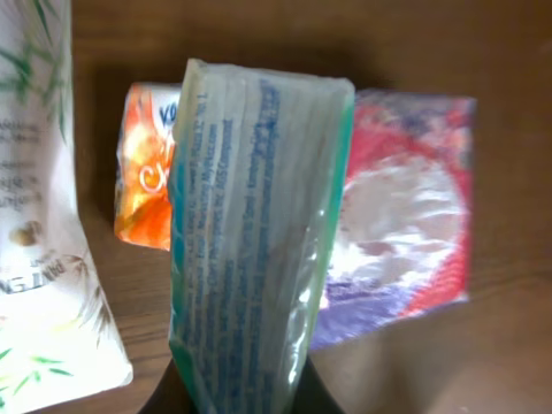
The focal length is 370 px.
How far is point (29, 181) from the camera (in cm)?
12.2
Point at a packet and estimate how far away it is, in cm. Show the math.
Pixel: (262, 125)
Edges: (172, 233), (329, 253)
Size in pixels = √((329 - 172)² + (253 - 233)²) = 158 px
True size ≈ 2.6 cm
Depth = focal length × true size / size in pixels = 370 × 2.6 / 158 = 6.1 cm
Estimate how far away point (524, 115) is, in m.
0.31
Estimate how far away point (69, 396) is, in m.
0.16
